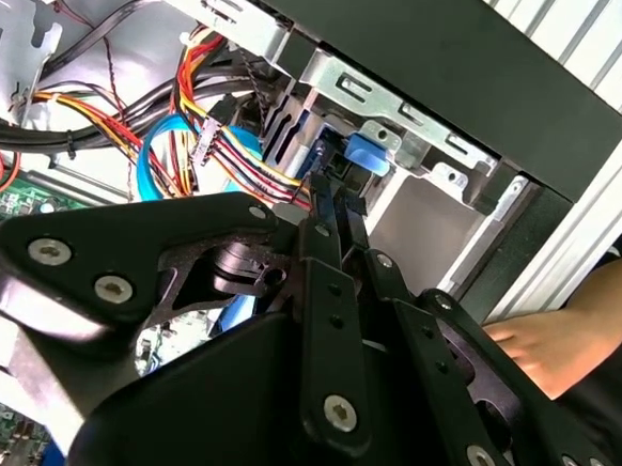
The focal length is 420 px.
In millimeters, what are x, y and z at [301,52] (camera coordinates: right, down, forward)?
(-3, -57, 133)

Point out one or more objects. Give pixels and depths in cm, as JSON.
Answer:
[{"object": "disk", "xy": [368, 151], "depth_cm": 15.7}]

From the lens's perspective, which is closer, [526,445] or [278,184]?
[526,445]

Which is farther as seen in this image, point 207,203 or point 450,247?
point 450,247

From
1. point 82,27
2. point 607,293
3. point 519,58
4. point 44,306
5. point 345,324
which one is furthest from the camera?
point 607,293

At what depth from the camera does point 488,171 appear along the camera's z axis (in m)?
0.166

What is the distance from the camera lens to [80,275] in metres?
0.068

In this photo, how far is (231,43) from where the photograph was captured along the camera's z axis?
0.220 m

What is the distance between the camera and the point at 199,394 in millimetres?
65

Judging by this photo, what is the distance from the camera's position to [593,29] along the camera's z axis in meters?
0.330

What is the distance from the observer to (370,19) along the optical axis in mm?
130

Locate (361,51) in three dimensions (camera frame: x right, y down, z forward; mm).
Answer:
(16, -57, 133)

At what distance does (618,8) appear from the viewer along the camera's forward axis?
326 millimetres

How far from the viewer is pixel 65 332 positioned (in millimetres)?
65

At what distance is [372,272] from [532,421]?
0.166 feet

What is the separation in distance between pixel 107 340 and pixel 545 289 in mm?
463

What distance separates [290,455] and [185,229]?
1.97 inches

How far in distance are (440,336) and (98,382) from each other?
0.070m
